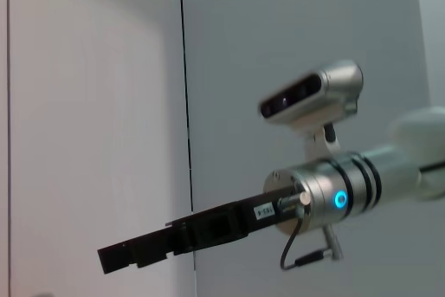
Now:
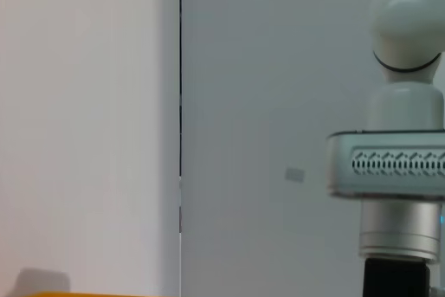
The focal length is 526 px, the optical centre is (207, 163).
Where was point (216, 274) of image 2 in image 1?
out of view
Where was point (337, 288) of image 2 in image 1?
out of view
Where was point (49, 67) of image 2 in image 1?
[64, 119]
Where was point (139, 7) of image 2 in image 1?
[147, 57]
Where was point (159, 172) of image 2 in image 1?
[172, 212]
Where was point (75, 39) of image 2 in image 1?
[88, 92]
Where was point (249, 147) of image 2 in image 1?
[259, 184]
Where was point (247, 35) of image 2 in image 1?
[250, 76]
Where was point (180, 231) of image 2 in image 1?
[195, 269]
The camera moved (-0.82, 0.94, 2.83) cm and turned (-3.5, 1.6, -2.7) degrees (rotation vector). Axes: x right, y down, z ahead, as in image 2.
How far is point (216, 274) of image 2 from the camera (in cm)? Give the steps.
Same point in image 1: out of view, so can't triangulate
Depth by eye ≈ 86.3 cm
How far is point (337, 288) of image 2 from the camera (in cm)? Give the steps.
Same point in image 1: out of view, so can't triangulate
Depth by eye ≈ 78.8 cm
